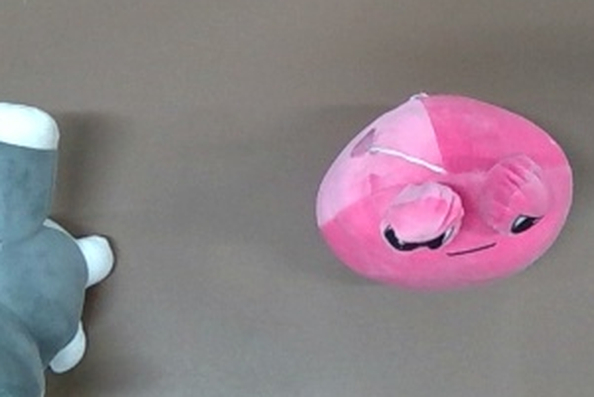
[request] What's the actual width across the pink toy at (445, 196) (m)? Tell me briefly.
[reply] roughly 0.184 meters
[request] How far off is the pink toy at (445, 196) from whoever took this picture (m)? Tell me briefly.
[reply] Looks like 0.463 meters.
